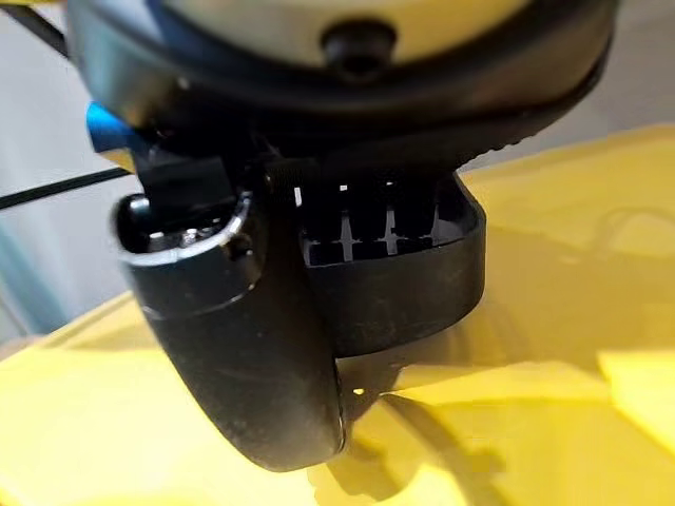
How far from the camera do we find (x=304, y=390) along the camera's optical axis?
63mm

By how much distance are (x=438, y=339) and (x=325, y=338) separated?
0.07 meters

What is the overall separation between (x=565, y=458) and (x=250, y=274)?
8.6 centimetres

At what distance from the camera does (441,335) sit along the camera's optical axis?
0.13 m

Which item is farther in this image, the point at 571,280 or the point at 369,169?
the point at 571,280

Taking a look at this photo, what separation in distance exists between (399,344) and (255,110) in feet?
0.23

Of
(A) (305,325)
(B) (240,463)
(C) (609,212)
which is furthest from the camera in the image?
(C) (609,212)

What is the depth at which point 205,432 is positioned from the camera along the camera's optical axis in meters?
0.13

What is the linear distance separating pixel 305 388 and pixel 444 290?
4.6 centimetres

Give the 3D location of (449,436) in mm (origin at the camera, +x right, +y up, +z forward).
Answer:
(32, -49, 91)

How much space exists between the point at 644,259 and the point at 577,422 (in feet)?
0.30

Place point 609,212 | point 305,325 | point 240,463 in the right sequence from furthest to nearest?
point 609,212 > point 240,463 > point 305,325

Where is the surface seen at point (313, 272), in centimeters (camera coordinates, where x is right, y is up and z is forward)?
(-0.6, -0.2, 8.0)

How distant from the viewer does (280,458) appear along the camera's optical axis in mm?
68

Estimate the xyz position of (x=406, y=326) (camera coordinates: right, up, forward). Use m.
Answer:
(0.019, -0.017, 0.087)

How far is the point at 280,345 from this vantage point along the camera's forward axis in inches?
2.24

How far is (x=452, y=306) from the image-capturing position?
0.291ft

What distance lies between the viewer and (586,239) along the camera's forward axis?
16.0cm

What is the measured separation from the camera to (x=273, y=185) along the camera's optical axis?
6.1cm

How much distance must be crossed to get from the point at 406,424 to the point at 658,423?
0.204 ft

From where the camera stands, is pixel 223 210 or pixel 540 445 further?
pixel 540 445

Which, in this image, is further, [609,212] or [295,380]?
[609,212]

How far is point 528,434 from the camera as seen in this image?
0.276ft
